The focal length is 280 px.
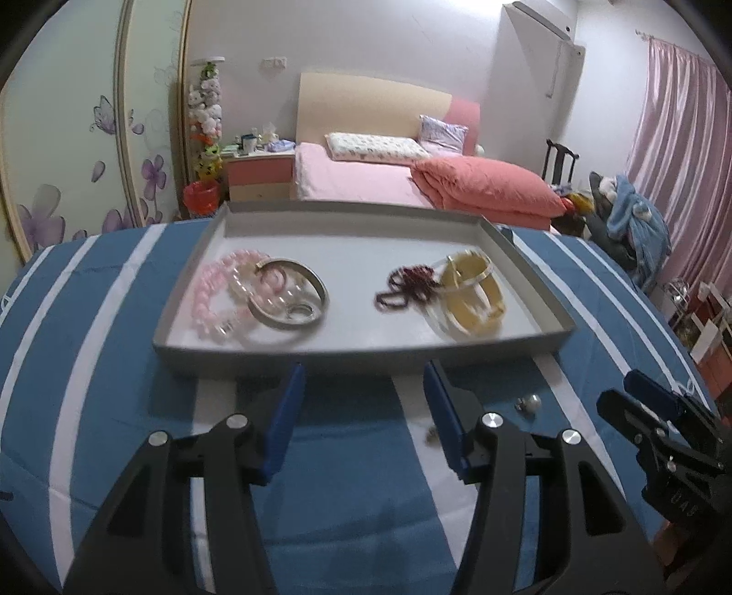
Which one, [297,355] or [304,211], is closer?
[297,355]

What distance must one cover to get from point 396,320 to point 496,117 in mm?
2677

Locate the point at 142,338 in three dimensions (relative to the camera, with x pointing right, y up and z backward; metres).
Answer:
(-0.178, -0.032, -0.171)

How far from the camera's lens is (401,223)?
13.06 inches

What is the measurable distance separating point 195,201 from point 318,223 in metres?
1.677

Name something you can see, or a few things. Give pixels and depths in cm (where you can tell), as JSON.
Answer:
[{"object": "matt grey cardboard tray", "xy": [512, 258], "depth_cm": 29.1}, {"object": "blue-and-white striped cloth cover", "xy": [114, 366]}, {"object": "smooth cream plastic-looking bangle", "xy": [476, 298]}, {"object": "polished silver metal bangle", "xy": [293, 293]}]

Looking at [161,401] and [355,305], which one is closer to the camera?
[161,401]

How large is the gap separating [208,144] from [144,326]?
6.332 ft

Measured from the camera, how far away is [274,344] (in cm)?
19.1

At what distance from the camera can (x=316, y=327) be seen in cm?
21.0

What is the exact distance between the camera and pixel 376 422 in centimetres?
15.9

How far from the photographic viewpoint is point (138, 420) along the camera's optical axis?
0.124 m

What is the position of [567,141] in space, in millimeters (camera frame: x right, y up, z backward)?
(2113, 1644, -2025)

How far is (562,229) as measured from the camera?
76.20 inches

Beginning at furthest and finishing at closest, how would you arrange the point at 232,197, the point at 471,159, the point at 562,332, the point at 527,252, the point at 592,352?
the point at 232,197, the point at 471,159, the point at 527,252, the point at 592,352, the point at 562,332

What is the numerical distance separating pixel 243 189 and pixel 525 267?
1854 mm

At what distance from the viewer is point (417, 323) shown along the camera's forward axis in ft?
0.741

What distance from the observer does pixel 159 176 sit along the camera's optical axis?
127.8cm
